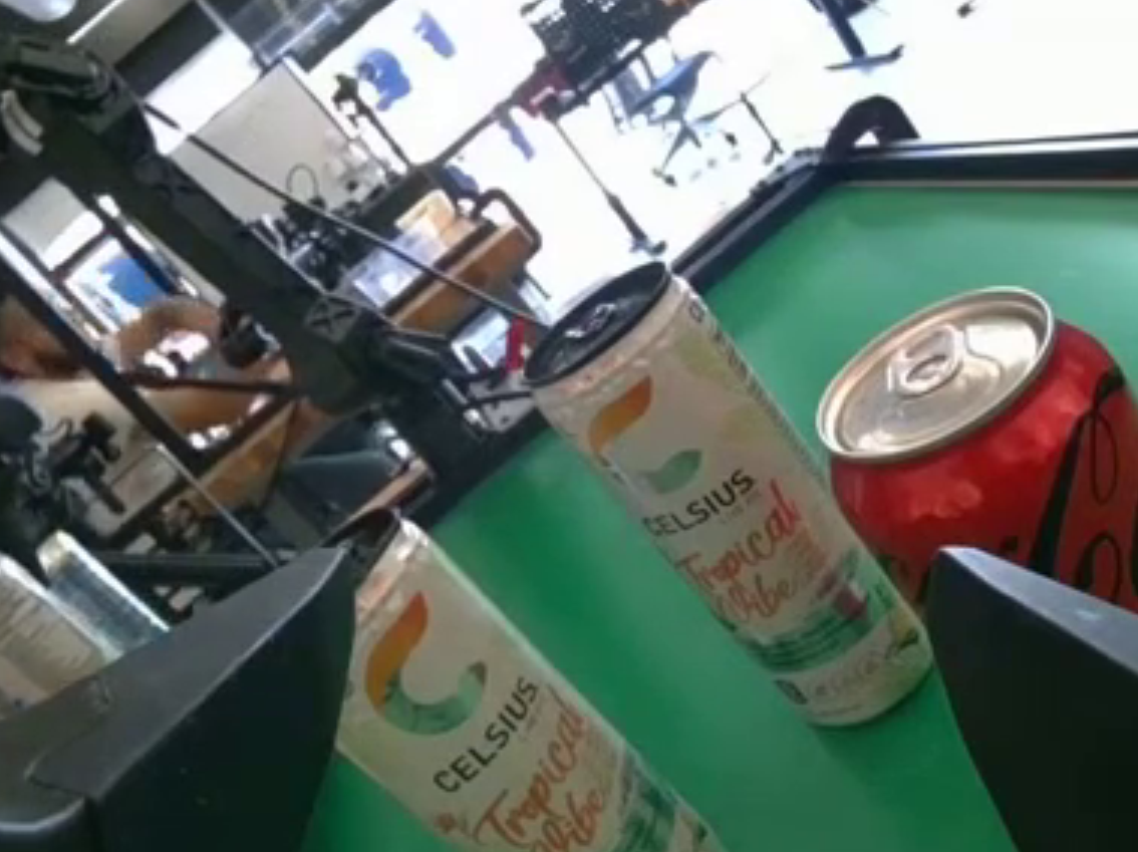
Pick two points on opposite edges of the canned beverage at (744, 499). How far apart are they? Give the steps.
True span ≈ 16.5 cm
Endpoints: (579, 307), (908, 691)
Span in the image = √((908 − 579)² + (691 − 307)²) = 506 px
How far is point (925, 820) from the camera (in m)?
0.286
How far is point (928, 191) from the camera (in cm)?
64.6
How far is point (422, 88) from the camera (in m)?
3.641
